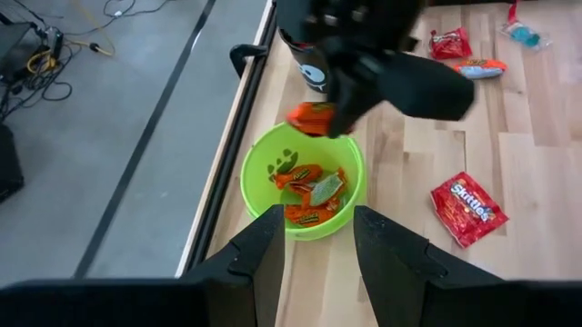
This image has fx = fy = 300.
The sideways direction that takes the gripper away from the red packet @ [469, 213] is left.
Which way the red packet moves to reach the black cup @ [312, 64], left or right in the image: left.
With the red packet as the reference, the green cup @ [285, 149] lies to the left in the picture.
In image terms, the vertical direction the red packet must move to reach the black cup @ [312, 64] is up.
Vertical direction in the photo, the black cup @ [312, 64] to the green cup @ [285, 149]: down.
